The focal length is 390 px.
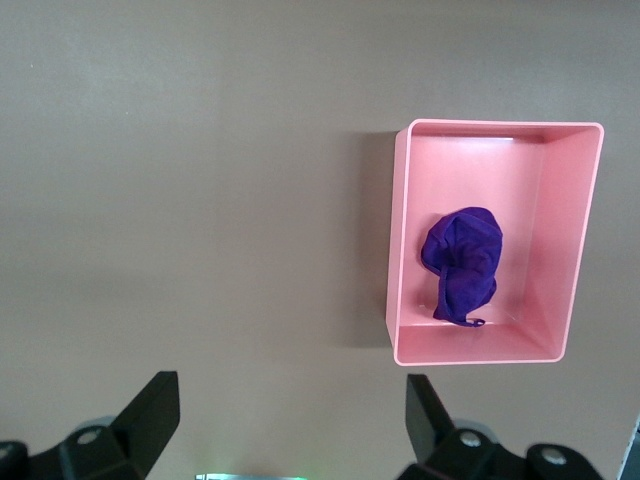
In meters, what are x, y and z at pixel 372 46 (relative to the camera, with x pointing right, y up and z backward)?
(0.067, 0.263, -0.518)

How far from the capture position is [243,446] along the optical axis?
0.66m

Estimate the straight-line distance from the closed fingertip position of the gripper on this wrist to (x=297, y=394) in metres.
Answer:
0.52

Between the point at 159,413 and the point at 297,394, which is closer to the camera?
the point at 159,413

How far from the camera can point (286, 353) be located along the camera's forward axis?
62.1 cm

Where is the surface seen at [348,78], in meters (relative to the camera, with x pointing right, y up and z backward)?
(0.036, 0.223, -0.527)

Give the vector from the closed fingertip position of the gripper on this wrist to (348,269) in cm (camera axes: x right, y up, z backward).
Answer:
(5.1, 1.7, -42.9)

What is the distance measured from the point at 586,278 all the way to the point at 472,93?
35.0cm

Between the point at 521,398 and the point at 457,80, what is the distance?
21.05 inches

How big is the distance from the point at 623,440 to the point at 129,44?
1.02 m

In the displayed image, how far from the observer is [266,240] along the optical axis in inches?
22.63

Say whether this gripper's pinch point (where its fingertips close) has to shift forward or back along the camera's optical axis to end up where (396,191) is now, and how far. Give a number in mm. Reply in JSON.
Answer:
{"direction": "forward", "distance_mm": 372}

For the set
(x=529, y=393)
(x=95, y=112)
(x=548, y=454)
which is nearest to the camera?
(x=548, y=454)

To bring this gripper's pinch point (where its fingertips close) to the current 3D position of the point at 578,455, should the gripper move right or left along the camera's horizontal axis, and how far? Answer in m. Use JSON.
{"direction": "right", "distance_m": 0.075}

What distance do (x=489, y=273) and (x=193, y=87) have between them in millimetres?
469

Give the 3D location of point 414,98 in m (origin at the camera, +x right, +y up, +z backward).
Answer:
(0.128, 0.199, -0.537)

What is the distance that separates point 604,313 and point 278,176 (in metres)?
0.57

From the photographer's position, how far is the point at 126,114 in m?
0.52

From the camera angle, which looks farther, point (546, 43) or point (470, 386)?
point (470, 386)

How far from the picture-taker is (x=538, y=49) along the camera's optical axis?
1.736ft

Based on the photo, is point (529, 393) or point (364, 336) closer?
point (364, 336)

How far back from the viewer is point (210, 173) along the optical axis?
1.794 ft

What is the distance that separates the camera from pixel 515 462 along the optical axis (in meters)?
0.10

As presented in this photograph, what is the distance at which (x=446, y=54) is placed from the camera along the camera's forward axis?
1.723 feet

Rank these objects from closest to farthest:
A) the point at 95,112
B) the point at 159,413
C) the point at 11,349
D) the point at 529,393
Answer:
the point at 159,413
the point at 95,112
the point at 11,349
the point at 529,393

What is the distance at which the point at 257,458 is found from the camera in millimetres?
667

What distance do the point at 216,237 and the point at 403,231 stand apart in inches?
10.64
